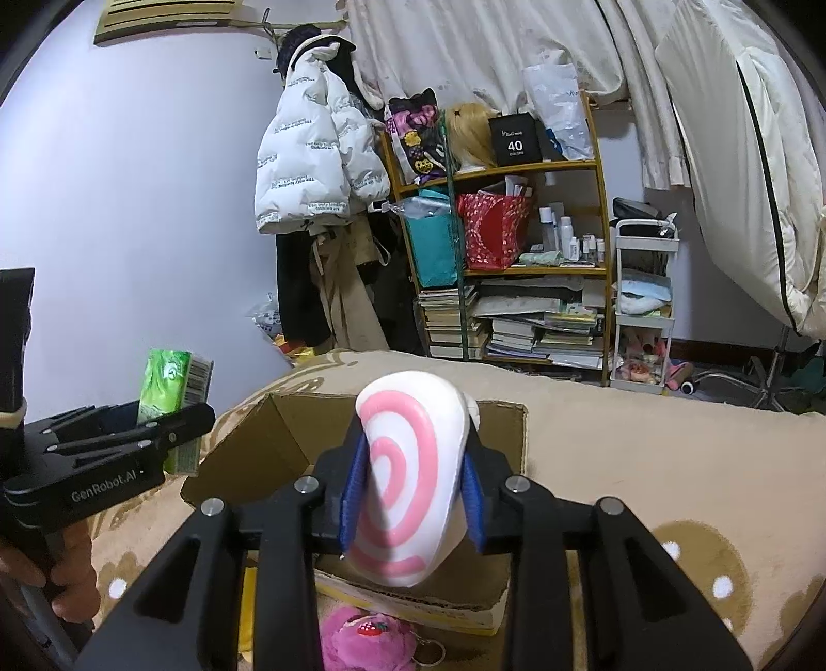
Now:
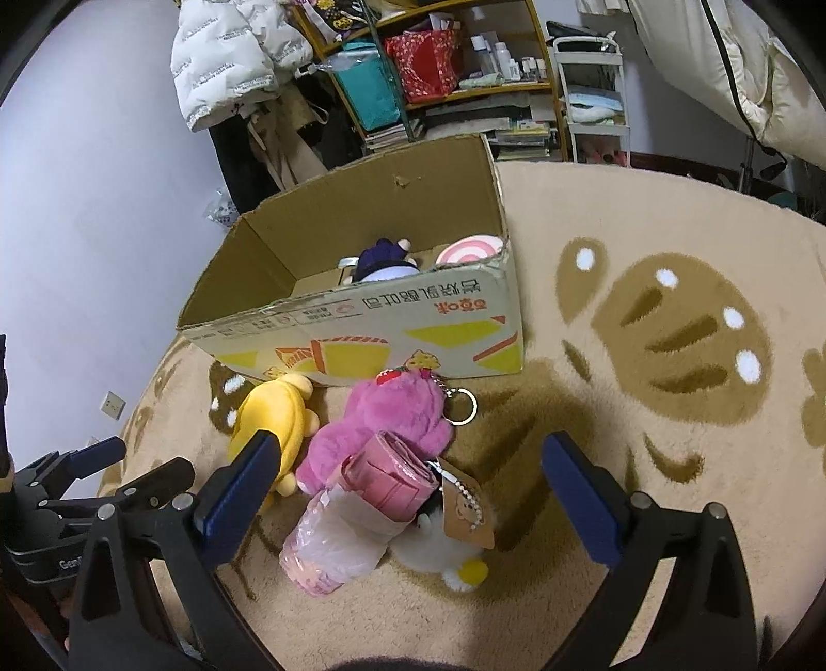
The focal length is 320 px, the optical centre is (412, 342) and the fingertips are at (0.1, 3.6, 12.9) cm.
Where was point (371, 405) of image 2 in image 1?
[346, 645]
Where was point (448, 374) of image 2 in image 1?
[425, 626]
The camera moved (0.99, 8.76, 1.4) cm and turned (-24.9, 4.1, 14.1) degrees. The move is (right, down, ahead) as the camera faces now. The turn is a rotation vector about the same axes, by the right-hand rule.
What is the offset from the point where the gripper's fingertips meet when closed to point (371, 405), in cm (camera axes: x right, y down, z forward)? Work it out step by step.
Match in image 1: (346, 645)
Lens distortion: too large to triangulate
Depth ≈ 18.3 cm
Right of the camera = (x - centre x) · depth / focal length = (371 - 412) · 18.3 / 320 = -2.3 cm
Down from the camera = (y - centre y) · depth / focal length = (405 - 342) · 18.3 / 320 = 3.6 cm
Offset = (right, down, depth) - fingertips = (-2.3, 3.6, 18.3) - (0.1, 3.6, 12.9) = (-2.4, 0.0, 5.4) cm
Is that point where the fingertips would close? no
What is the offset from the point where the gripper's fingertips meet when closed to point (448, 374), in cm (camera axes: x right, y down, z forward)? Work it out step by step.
Match in image 1: (425, 626)
Lens distortion: too large to triangulate
Depth ≈ 21.6 cm
Right of the camera = (x - centre x) · depth / focal length = (448 - 412) · 21.6 / 320 = 2.4 cm
Down from the camera = (y - centre y) · depth / focal length = (374 - 342) · 21.6 / 320 = 2.2 cm
Offset = (right, down, depth) - fingertips = (2.4, 2.2, 21.6) - (0.1, 3.6, 12.9) = (2.3, -1.4, 8.7) cm
Is that point where the fingertips would close? no
